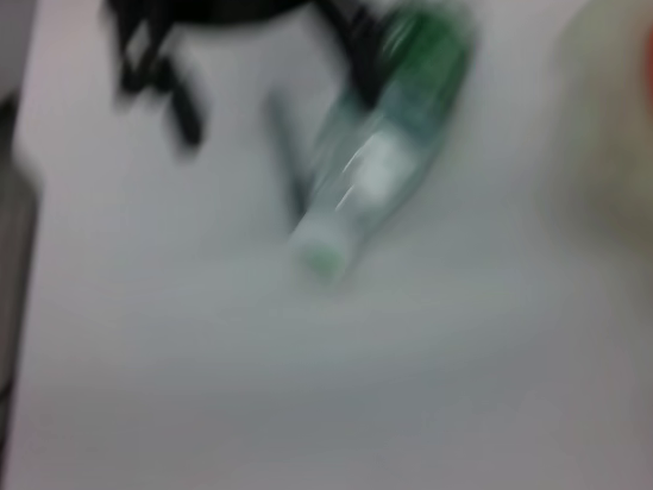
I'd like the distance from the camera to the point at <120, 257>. 41.9 cm
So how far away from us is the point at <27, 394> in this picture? 38.1 cm
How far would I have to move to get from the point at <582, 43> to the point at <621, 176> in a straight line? 7.4 cm
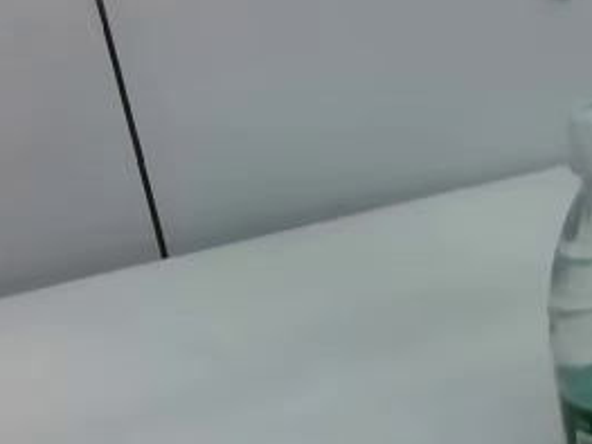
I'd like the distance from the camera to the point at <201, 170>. 88.9 cm
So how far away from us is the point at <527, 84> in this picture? 90.7 cm
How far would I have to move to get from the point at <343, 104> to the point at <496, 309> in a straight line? 21.7 cm
